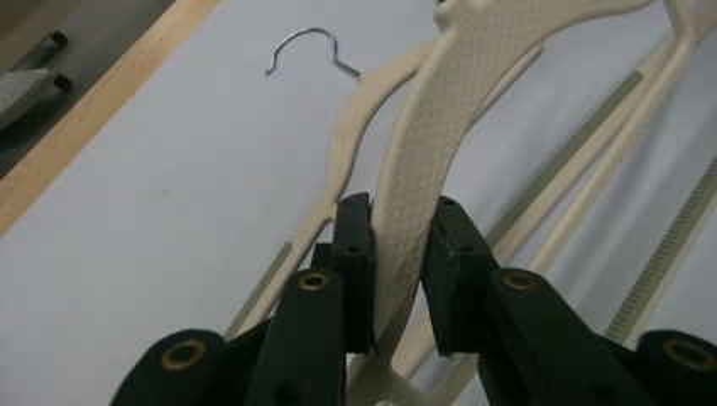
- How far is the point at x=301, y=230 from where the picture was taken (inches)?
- 7.5 inches
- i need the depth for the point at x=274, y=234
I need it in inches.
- 7.7 inches
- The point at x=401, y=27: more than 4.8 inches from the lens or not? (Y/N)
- Y
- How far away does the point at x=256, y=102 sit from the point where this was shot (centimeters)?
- 24.5 centimeters
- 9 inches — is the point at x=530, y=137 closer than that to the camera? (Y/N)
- Y
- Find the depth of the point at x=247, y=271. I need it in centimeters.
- 19.1 centimeters
